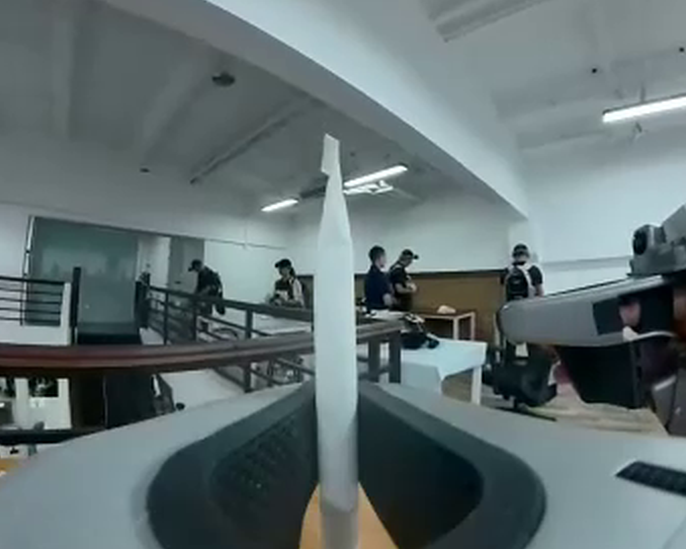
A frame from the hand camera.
### Which one is more distant from the lens: point (403, 94) or point (405, 211)?
point (405, 211)

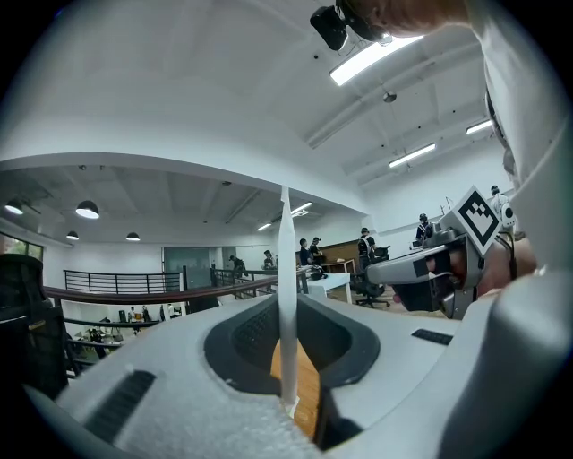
### Which one is more distant from the lens: point (374, 119) or point (230, 219)?
point (230, 219)

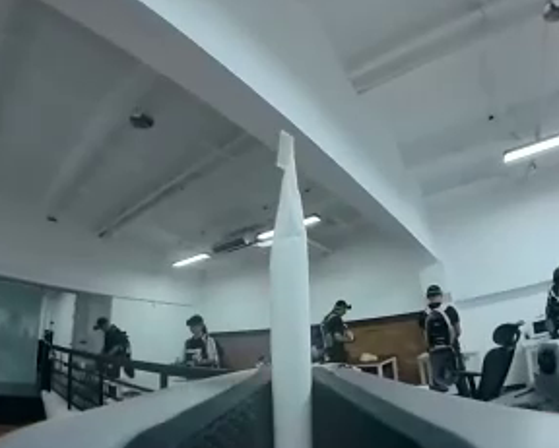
### Which one is more distant from the lens: point (24, 214) or point (220, 86)?
point (24, 214)

